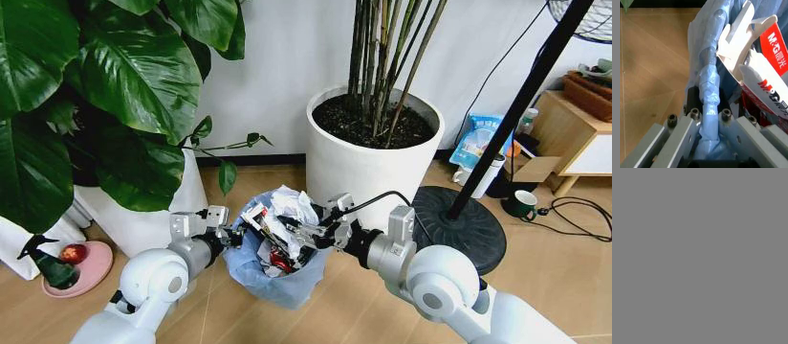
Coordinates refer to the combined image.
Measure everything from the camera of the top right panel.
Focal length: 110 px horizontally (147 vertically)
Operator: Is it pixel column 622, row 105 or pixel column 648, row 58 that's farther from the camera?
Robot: Pixel column 648, row 58.
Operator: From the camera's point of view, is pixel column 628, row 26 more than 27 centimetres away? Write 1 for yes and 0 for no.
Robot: 1
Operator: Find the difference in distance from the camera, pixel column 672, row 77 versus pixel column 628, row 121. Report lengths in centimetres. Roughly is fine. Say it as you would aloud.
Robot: Thirteen centimetres.
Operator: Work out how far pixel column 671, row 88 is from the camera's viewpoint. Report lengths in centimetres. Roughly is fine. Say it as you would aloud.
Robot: Forty-eight centimetres.
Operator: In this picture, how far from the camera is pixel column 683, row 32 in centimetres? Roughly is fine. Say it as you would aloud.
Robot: Sixty-four centimetres.
